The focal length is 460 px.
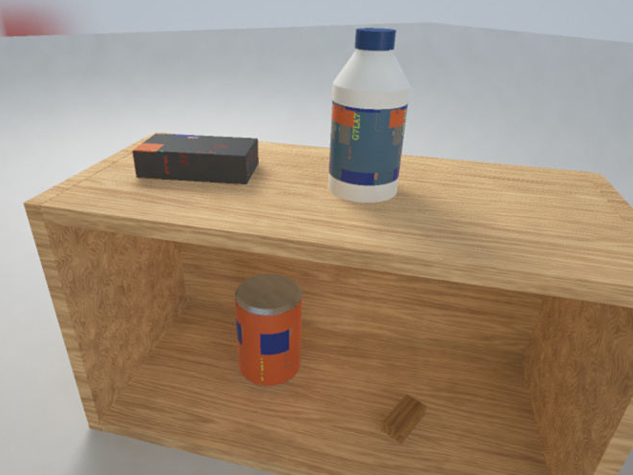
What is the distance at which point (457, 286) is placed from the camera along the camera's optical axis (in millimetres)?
545

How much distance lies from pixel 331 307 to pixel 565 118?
4.958ft

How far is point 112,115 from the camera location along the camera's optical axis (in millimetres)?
1590

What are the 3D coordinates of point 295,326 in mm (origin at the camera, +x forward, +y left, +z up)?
(502, 23, -97)

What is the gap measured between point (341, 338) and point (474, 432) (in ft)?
0.618

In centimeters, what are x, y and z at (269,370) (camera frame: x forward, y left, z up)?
(51.2, 5.2, -14.7)

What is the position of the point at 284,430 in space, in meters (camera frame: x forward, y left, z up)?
(0.478, 0.033, -0.199)

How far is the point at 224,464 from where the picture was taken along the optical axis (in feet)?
1.505

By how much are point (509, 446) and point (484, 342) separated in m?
0.130

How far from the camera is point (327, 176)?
0.428 meters

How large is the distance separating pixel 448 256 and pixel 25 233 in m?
0.828

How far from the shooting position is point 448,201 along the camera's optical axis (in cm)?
38.7

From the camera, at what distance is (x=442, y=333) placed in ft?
1.907

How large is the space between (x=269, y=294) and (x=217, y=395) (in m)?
0.130

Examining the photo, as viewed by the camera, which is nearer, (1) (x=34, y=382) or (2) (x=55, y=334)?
(1) (x=34, y=382)

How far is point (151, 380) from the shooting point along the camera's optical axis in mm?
528

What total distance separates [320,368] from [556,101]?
1.865m

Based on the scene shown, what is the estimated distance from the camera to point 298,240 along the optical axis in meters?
0.321

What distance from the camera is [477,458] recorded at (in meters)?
0.461
